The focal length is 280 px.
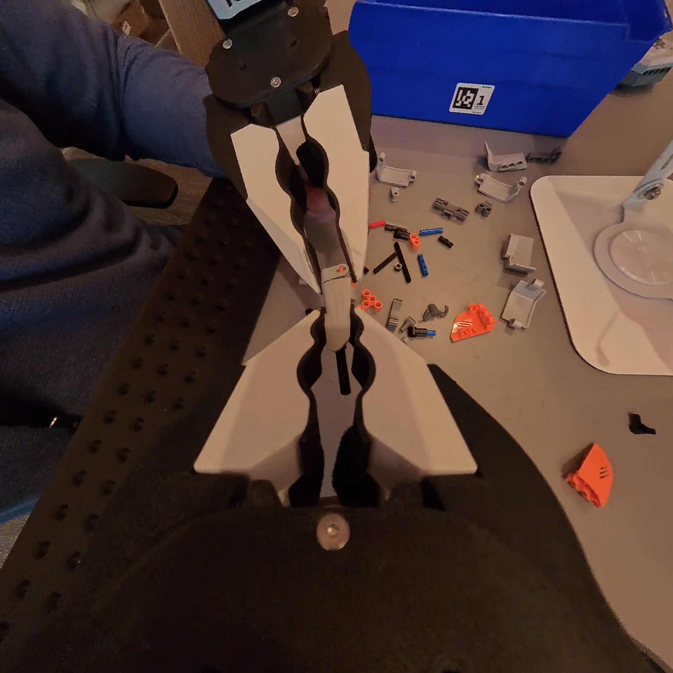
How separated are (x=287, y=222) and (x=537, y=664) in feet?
0.515

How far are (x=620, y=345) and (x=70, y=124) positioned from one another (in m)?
0.536

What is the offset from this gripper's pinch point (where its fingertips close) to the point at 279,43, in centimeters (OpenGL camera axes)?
(-3.1, 14.4, -0.1)

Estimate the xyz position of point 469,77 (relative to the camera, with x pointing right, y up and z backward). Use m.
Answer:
(0.144, 0.279, -0.305)

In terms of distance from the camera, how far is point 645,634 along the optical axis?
0.594 feet

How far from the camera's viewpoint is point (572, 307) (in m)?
0.261

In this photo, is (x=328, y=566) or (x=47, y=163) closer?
(x=328, y=566)

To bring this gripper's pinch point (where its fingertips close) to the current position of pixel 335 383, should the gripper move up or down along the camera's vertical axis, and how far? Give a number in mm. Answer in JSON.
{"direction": "down", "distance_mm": 56}

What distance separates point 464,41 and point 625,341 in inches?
12.66

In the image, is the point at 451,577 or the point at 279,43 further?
the point at 279,43

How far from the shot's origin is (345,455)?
221 millimetres

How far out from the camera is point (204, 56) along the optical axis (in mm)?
558

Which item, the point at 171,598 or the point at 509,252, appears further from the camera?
the point at 509,252

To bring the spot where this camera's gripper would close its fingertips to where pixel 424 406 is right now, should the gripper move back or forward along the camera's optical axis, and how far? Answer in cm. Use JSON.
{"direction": "back", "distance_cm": 7.3}

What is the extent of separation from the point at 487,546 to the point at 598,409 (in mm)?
264

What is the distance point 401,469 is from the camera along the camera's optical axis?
0.215 ft

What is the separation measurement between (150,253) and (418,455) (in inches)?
12.56

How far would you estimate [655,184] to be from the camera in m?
0.275

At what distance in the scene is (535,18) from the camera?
0.251 meters

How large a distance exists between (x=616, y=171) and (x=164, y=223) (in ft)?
4.860

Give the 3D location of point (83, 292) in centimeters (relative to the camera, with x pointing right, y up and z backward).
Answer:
(-20.1, 3.5, -22.4)

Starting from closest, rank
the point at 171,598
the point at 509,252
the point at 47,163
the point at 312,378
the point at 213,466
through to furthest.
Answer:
the point at 171,598
the point at 213,466
the point at 312,378
the point at 47,163
the point at 509,252

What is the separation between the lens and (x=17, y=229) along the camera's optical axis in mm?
195

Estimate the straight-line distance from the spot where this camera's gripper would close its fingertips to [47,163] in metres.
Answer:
0.250

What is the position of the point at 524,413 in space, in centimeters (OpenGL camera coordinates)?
(15.4, -6.3, -23.1)

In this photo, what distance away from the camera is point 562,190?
0.310m

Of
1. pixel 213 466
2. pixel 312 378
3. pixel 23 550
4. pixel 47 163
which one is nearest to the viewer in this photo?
pixel 213 466
